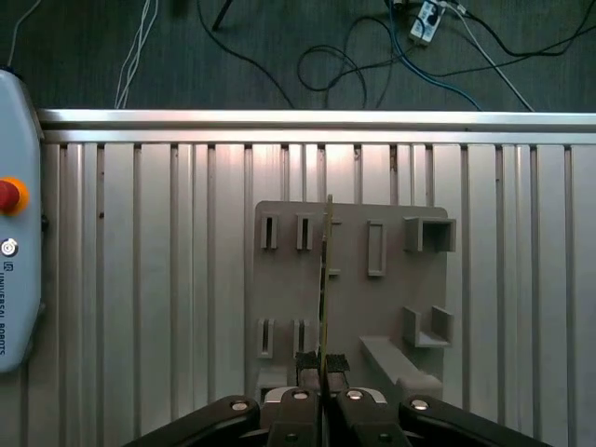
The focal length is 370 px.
Need to know if the surface at (508, 237) is further from the camera than the teach pendant near (14, 262). Reply YES or NO.
=> YES.
which of the surface at (282, 240) and the surface at (383, 15) does the camera see from farther away
=> The surface at (383, 15).
How much extra distance from the camera does the surface at (250, 68) have compared with the surface at (274, 292)?
=> 34.0 inches.
The surface at (101, 277) is how far from the camera?
=> 15.4 inches.
what's the real distance the surface at (101, 277) to the teach pendant near (14, 262)
=> 3.1 inches.
Work out how far the surface at (457, 65) is from the surface at (274, 292).
=> 48.6 inches.
the depth at the surface at (457, 65)?
=> 50.1 inches.
